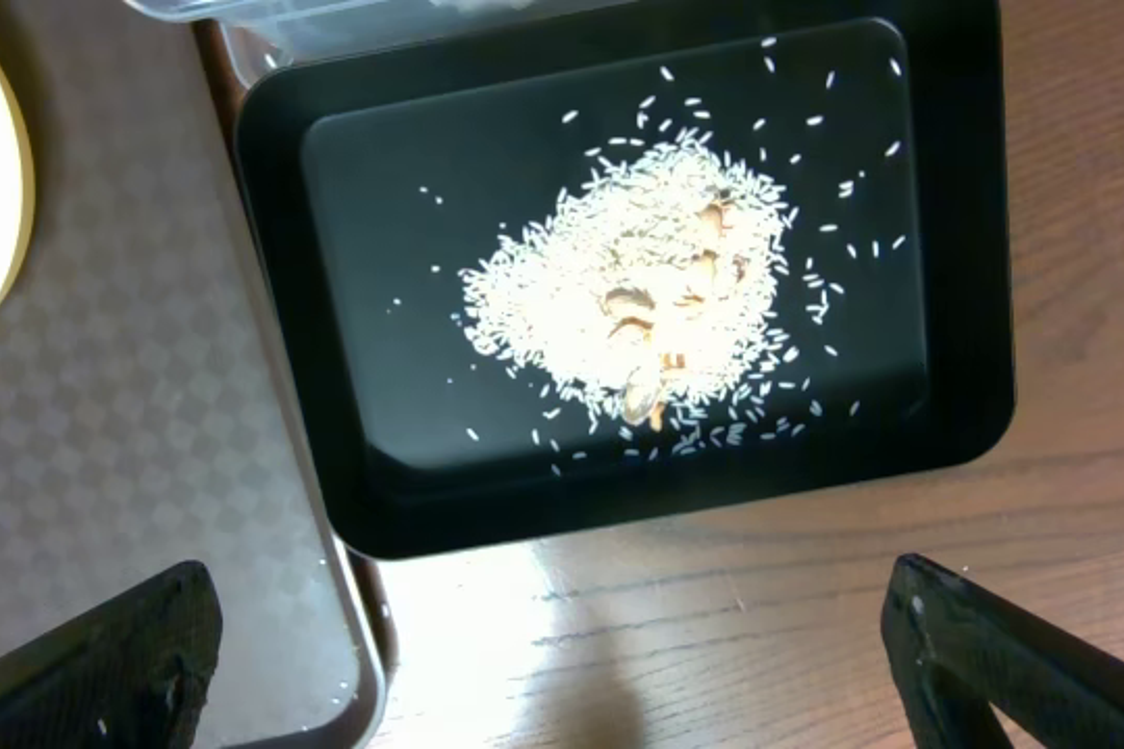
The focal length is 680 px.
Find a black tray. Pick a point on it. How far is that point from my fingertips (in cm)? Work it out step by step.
Where the fingertips would meet: at (535, 619), depth ≈ 9.5 cm
Black tray: at (369, 127), depth ≈ 27.4 cm
Forward = object depth − fingertip depth = 27.4 − 9.5 = 17.9 cm
Right of the fingertips ≈ -6.8 cm
Down from the fingertips ≈ -13.4 cm
Distance = √(forward² + right² + down²) = √(17.9² + (-6.8)² + (-13.4)²) = 23.4 cm
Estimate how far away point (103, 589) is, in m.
0.31
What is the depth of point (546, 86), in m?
0.27
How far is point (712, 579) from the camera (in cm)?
31.9
